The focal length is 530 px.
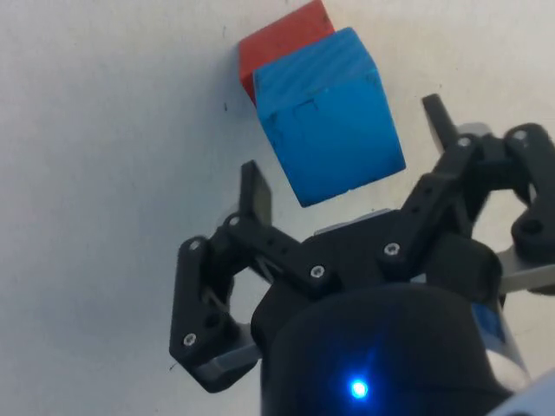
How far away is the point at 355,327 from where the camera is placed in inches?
4.55

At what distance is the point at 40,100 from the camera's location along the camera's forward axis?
0.302 metres

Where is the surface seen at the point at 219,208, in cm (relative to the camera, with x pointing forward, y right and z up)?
(35.6, -4.0, 0.6)

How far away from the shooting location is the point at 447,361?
4.07 inches

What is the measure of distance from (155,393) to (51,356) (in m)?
0.096

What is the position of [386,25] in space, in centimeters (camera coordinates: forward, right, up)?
(28.9, 5.8, 10.4)

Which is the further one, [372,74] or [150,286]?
[150,286]

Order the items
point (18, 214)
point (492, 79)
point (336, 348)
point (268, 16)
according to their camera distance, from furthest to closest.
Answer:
point (18, 214)
point (492, 79)
point (268, 16)
point (336, 348)

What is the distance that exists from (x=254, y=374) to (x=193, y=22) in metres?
0.307

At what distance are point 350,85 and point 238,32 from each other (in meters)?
0.134

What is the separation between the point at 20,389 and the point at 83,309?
0.122 m

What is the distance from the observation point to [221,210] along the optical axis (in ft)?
1.170

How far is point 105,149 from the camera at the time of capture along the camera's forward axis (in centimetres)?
32.4

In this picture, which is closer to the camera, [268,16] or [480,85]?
[268,16]

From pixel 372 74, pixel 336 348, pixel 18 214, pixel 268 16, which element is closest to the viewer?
pixel 336 348

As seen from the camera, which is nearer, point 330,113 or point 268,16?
point 330,113

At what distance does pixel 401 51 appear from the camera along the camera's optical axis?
298mm

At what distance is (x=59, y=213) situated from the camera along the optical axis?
350mm

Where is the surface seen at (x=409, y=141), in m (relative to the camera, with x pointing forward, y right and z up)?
(0.334, 0.082, 0.048)

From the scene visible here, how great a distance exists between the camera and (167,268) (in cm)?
38.6

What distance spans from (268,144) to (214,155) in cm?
3.5

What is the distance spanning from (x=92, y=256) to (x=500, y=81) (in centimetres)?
29.0

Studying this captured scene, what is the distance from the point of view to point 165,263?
38.3 cm
